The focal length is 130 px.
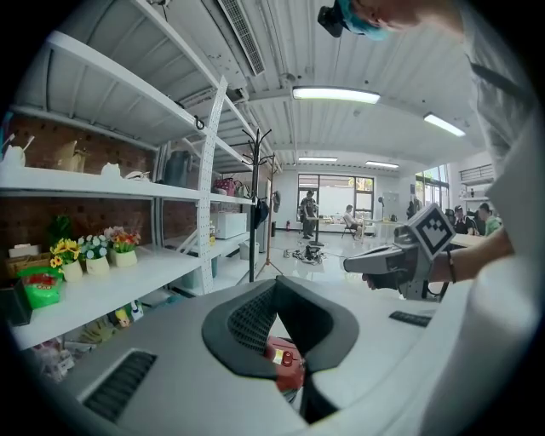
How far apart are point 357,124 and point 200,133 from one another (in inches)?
123.82

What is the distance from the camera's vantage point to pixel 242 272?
1435 mm

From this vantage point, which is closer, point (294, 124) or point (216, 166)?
point (216, 166)

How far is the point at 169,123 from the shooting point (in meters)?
0.508

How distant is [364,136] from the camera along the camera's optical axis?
2.570 metres

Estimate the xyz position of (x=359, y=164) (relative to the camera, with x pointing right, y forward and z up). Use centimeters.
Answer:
(350.6, 455.7, 223.8)

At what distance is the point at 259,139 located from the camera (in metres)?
1.157

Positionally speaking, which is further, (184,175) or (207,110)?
(207,110)

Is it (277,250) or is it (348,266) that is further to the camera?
(277,250)

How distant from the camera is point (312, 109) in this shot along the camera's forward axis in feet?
6.485

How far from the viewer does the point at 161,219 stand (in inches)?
36.51

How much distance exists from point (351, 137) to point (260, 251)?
11.863 feet

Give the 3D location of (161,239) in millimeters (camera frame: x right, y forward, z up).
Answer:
(-1032, 927, -194)

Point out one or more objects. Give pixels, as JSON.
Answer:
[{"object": "ceiling lights", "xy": [335, 95]}]

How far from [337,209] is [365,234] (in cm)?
182.5

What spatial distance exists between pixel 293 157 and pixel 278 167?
0.655 meters

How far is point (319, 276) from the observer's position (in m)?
1.729

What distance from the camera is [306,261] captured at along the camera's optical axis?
218.8 centimetres
